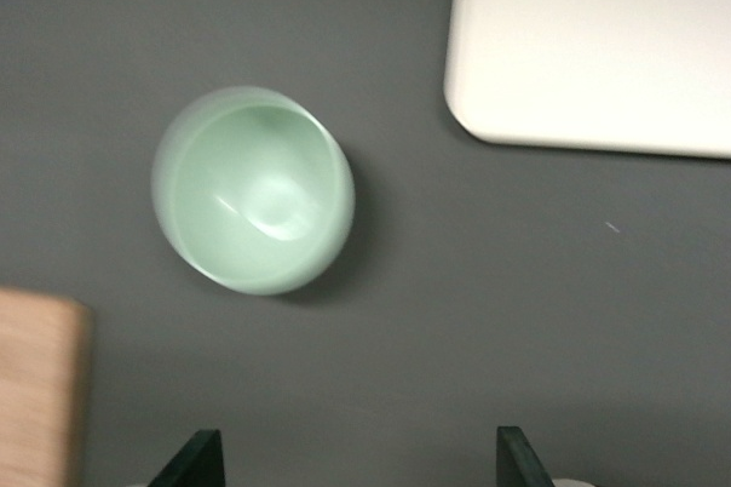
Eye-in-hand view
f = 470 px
What's the camera depth reading for the wooden cutting board at (44, 330)?
(A) 1652 mm (B) 394 mm (C) 635 mm (D) 1024 mm
-> B
pointing at the wooden cutting board at (44, 330): required horizontal and vertical move
(A) left 284 mm / up 1 mm (B) right 284 mm / up 1 mm
-> A
